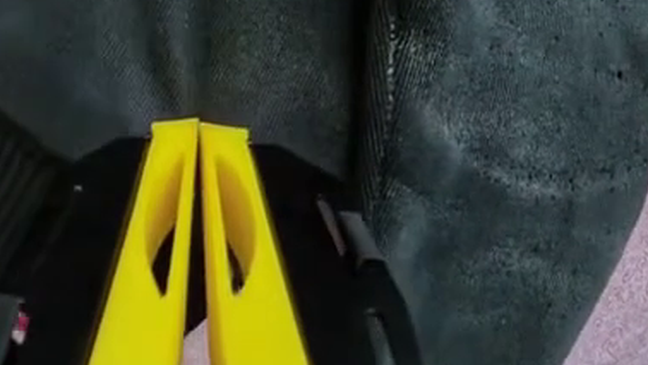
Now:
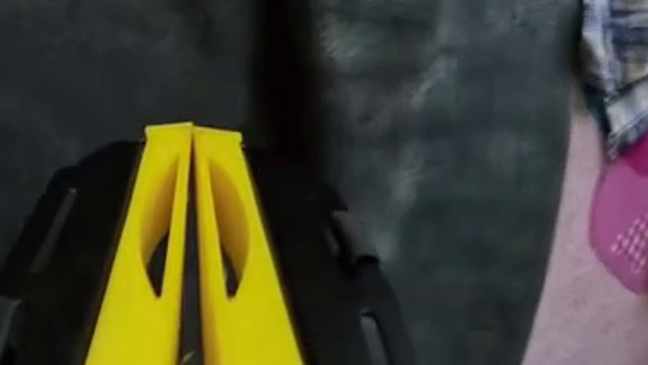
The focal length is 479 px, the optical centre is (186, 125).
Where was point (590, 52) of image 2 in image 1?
out of view
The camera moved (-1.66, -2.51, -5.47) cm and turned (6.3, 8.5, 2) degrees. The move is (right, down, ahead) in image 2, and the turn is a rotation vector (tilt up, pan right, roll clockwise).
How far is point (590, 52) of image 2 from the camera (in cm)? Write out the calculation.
In image 1: out of view, so can't triangulate
Depth by eye ≈ 24.2 cm
